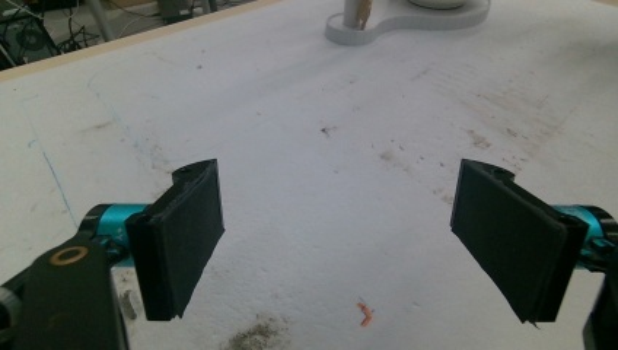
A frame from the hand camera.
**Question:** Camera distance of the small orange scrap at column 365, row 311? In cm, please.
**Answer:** Maybe 15.2 cm.

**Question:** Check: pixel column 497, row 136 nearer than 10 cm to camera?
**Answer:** No.

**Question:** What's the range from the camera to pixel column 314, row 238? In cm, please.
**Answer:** Looks like 17.9 cm.

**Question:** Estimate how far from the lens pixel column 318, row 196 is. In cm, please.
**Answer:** Roughly 20.0 cm from the viewpoint.

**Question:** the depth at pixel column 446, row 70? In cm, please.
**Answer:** It's 30.9 cm away.

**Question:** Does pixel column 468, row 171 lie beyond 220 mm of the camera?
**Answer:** No.

